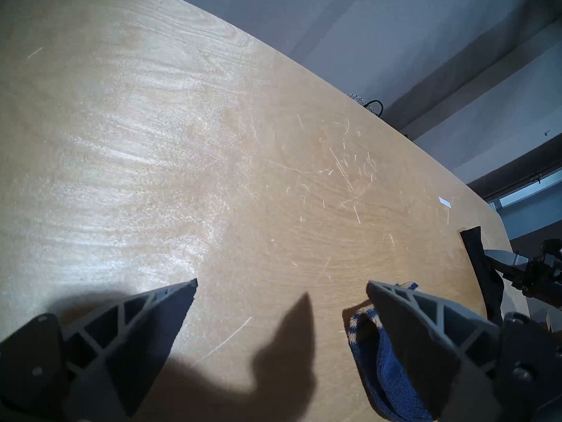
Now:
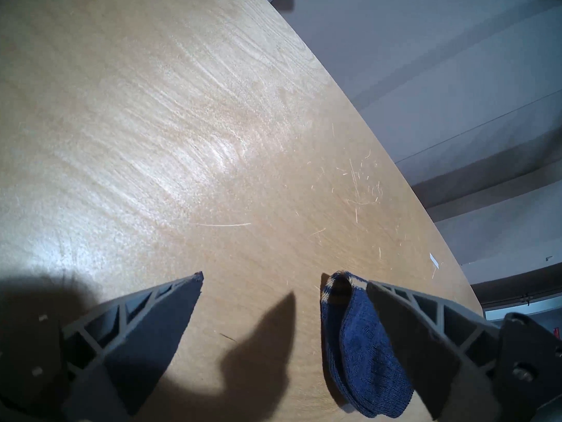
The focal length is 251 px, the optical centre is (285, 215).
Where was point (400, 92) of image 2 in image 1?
[352, 11]
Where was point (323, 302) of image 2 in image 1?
[352, 342]
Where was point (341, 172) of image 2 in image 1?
[325, 174]
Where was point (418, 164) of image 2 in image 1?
[393, 77]
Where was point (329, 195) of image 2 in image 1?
[321, 213]
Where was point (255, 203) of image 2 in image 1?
[247, 288]
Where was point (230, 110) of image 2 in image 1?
[176, 190]
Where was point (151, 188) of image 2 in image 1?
hidden
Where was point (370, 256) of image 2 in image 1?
[383, 251]
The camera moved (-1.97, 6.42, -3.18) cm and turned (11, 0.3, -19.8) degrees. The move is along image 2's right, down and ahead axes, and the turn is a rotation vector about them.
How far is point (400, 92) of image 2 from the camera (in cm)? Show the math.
Same point in image 1: (352, 11)
Lens distortion: too large to triangulate
Estimated depth ≈ 137.8 cm
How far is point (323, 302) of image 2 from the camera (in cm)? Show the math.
Same point in image 1: (352, 342)
Lens distortion: small
With the camera's turn undone = (352, 342) rotated by (-11, -0.3, 19.8) degrees = (297, 427)
Shift in y = 427 − 302 = 125 px
Pixels from centre = 427 − 215 = 212 px
Depth = (focal length × move down − pixels from centre × move ahead) ÷ shift = (251 × 6.42 − 212 × (-3.18)) ÷ 125 = (1611.42 − (-674.16)) ÷ 125 = 2285.58 ÷ 125 = 18.3 cm
